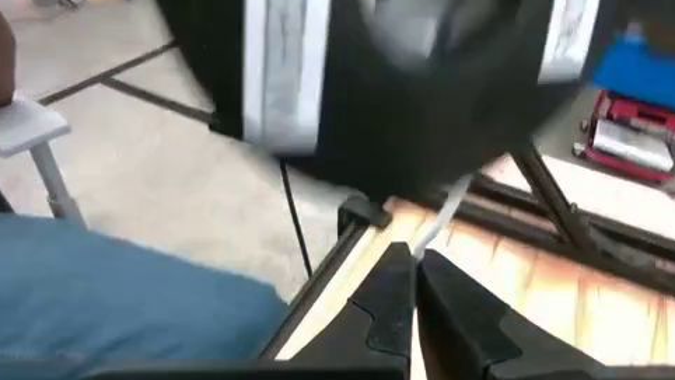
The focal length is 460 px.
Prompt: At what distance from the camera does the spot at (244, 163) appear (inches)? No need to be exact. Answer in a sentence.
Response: From where the picture was taken, the spot at (244, 163) is about 70in away.

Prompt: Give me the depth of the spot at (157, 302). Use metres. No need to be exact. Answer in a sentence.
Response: Along the camera's viewing axis, the spot at (157, 302) is 0.56m out.

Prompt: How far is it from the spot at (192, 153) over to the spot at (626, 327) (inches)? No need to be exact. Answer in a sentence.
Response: Between the spot at (192, 153) and the spot at (626, 327), the distance is 66in.

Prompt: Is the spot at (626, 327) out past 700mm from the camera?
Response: nope

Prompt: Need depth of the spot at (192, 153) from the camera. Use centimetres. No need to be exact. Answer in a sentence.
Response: Relative to the camera, the spot at (192, 153) sits at a depth of 184cm.

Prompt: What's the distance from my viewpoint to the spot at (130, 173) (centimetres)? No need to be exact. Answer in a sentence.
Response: The spot at (130, 173) lies at roughly 173cm from the camera.

